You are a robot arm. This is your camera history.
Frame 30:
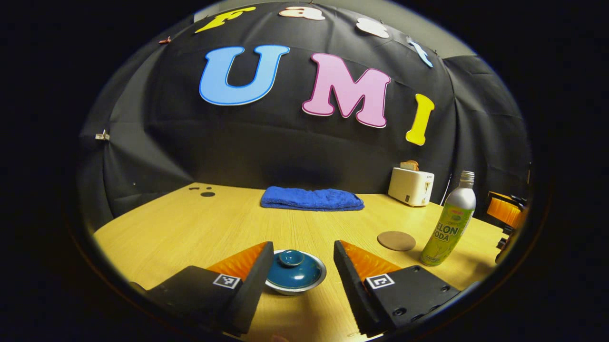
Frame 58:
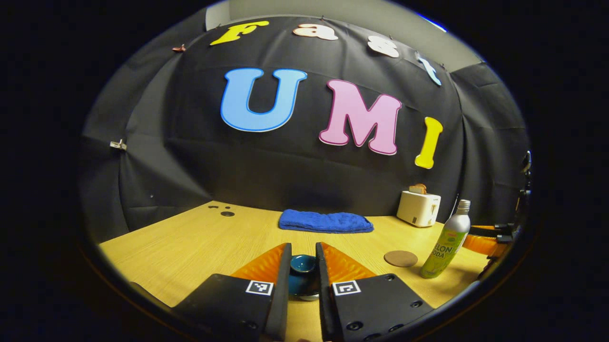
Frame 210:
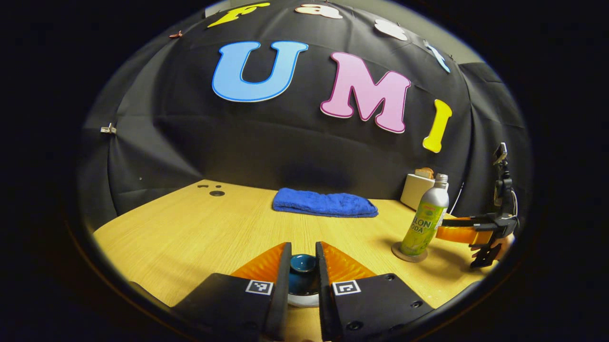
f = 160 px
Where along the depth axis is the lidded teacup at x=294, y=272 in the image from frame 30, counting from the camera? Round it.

12 centimeters

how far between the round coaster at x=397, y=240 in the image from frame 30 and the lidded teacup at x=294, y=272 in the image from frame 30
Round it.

25 centimeters

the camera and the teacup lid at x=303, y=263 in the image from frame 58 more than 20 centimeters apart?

nope

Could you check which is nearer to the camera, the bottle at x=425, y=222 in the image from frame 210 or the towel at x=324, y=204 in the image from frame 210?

the bottle

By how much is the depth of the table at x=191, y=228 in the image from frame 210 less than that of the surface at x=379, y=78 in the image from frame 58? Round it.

34 centimeters

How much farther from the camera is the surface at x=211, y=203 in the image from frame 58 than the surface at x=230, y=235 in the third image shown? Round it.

36 centimeters

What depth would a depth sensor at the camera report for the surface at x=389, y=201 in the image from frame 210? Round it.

66 centimeters

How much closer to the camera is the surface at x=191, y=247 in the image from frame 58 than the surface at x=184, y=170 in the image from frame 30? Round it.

30 centimeters

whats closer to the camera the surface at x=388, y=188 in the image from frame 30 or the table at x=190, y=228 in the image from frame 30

the table at x=190, y=228 in the image from frame 30

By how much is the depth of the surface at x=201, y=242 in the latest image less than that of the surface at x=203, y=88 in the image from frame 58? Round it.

27 centimeters

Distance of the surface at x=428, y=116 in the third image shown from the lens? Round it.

51 centimeters

